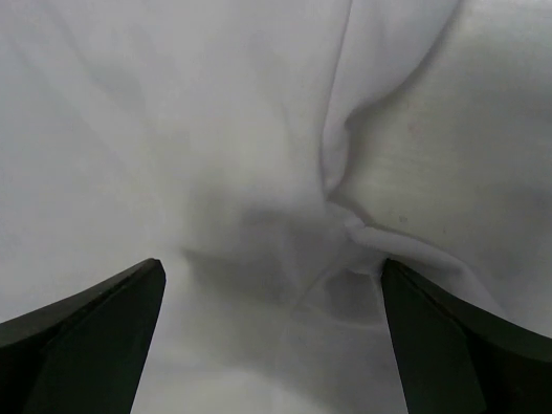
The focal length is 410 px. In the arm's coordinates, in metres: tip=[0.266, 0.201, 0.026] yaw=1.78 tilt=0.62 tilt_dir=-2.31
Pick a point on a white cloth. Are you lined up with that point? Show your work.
White cloth: at (158, 112)
Going straight down, the gripper lands at: (287, 254)
Offset right in the picture ≈ -0.054 m
Offset up in the picture ≈ 0.051 m
Picture right, in the arm's axes = (cos(yaw), sin(yaw)) = (cos(1.78), sin(1.78)) = (-0.208, 0.978)
Picture up, in the arm's axes = (-sin(yaw), cos(yaw)) = (-0.978, -0.208)
Move = offset right * picture right + offset up * picture up = -0.054 * (-0.208, 0.978) + 0.051 * (-0.978, -0.208) = (-0.039, -0.063) m
Goal = tip + move = (0.266, 0.201) + (-0.039, -0.063) = (0.227, 0.138) m
Length of the move = sqrt((-0.039)^2 + (-0.063)^2) = 0.074 m
Lined up (within 0.02 m)? 0.074 >= 0.02, so no
